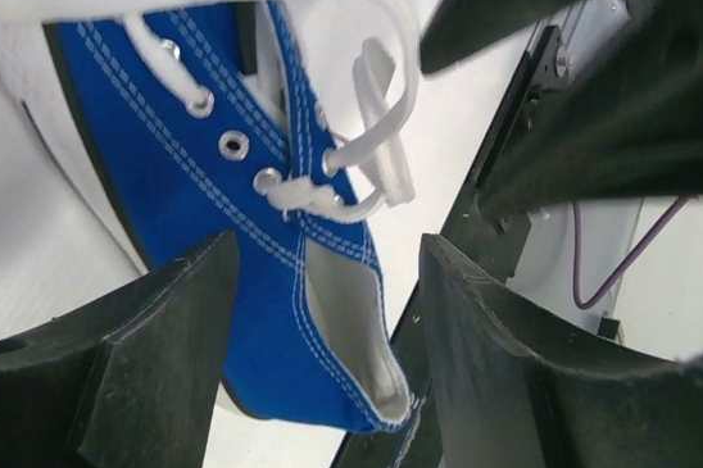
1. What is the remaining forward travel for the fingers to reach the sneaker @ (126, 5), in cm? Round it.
~5 cm
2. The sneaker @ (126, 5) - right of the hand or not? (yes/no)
No
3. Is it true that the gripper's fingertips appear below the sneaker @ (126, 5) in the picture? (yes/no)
Yes
